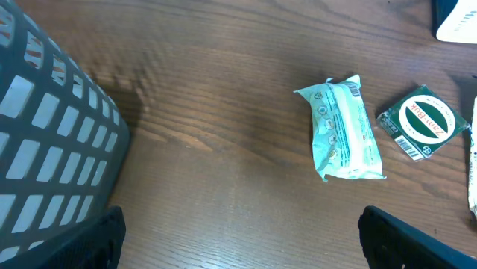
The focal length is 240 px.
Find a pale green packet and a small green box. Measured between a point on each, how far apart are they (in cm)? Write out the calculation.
Pale green packet: pixel (346, 158), depth ≈ 24.7 cm
Small green box: pixel (421, 122), depth ≈ 26.0 cm
Difference in the image plane ≈ 9.5 cm
Depth difference = 26.0 - 24.7 = 1.3 cm
Straight-line distance = sqrt(difference in the image plane^2 + depth difference^2) = sqrt(9.5^2 + 1.3^2) = 9.6 cm
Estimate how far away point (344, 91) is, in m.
0.264
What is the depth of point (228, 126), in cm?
30.7
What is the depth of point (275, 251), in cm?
26.1
